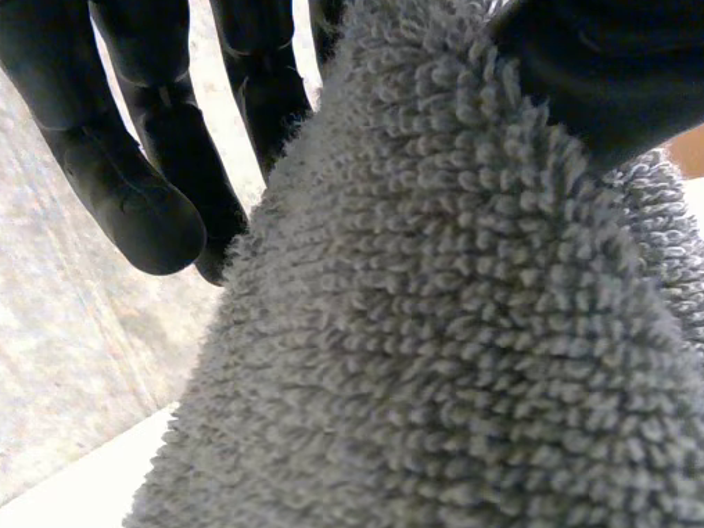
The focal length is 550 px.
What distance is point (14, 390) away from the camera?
1.805 feet

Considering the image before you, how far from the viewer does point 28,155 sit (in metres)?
0.58

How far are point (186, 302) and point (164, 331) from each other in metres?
0.04

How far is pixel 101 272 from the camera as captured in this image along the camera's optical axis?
0.61 meters

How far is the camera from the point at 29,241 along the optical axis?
57.1cm

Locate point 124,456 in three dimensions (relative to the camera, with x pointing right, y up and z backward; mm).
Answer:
(-233, -197, -536)

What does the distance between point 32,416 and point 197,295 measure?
8.98 inches

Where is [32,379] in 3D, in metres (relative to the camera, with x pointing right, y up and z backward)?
(-0.344, -0.124, -0.561)

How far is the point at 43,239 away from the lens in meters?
0.58

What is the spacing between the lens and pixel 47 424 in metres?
0.57

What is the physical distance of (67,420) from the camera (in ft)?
1.90

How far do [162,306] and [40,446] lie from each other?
20.2 centimetres

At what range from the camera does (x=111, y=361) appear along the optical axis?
2.008ft

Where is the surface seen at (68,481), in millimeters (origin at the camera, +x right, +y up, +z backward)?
(-288, -222, -528)

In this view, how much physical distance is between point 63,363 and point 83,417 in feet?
0.22

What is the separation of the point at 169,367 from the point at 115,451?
0.12 meters

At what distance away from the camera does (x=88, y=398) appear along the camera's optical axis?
0.59 meters
